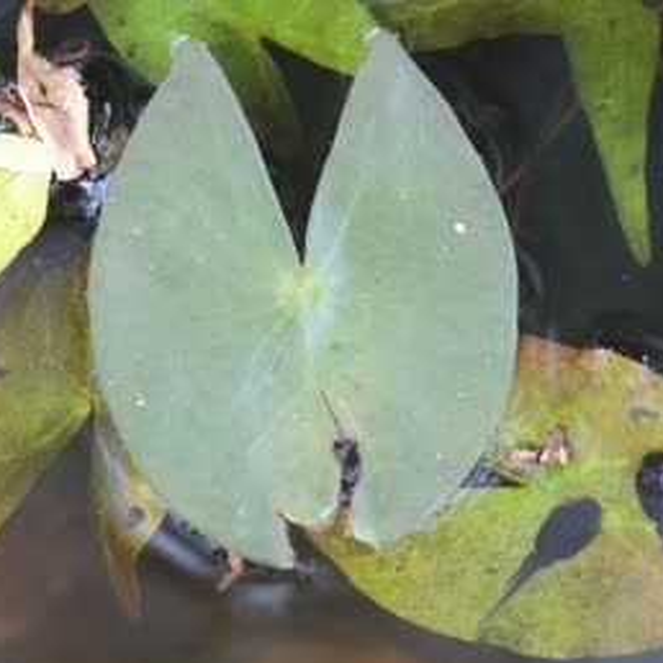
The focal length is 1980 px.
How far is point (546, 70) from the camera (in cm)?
34.6
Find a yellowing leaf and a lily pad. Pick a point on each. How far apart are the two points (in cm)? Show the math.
Yellowing leaf: at (11, 404), depth ~ 34.0 cm
Lily pad: at (307, 325), depth ~ 30.7 cm
Difference in the image plane ~ 5.1 cm
Depth difference = 34.0 - 30.7 = 3.3 cm
Distance = sqrt(difference in the image plane**2 + depth difference**2) = sqrt(5.1**2 + 3.3**2) = 6.1 cm
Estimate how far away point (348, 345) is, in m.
0.306
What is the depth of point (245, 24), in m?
0.327
